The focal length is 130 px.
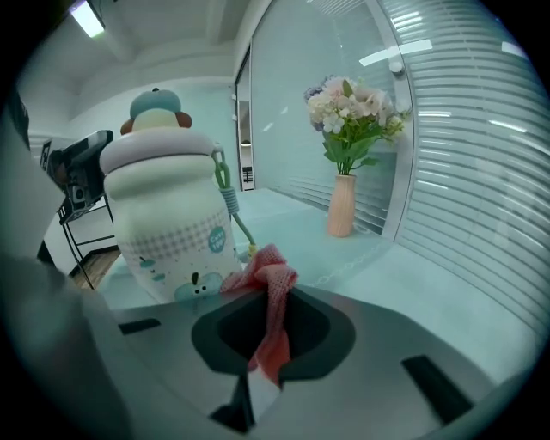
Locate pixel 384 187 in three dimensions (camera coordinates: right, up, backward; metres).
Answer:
(0.261, 0.076, -0.257)

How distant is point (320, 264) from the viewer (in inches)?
7.76

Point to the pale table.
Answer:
(421, 284)

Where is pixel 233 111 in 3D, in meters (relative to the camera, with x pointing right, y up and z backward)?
(-0.672, 1.664, -1.599)

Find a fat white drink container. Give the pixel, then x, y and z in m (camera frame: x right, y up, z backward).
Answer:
(168,219), at (-0.049, 0.000, -0.048)

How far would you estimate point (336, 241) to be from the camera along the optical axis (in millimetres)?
257

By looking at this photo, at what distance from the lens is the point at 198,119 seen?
4.733 feet

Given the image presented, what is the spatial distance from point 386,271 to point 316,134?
0.457 m

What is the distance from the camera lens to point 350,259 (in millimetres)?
200

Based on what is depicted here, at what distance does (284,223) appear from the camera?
1.148 ft

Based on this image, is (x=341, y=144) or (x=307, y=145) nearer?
(x=341, y=144)

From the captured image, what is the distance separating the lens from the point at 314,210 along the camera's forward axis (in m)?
0.443

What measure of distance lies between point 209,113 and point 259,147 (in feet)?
4.741

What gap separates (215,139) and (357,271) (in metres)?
2.209

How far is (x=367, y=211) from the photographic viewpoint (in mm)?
315

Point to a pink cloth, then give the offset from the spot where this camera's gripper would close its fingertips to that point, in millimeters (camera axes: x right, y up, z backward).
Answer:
(275, 331), offset (6, -40, 19)

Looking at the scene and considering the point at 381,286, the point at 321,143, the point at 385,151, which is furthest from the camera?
the point at 321,143

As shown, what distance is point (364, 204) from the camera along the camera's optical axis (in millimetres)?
319

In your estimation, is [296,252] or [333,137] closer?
[333,137]

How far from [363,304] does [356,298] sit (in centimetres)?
9.2
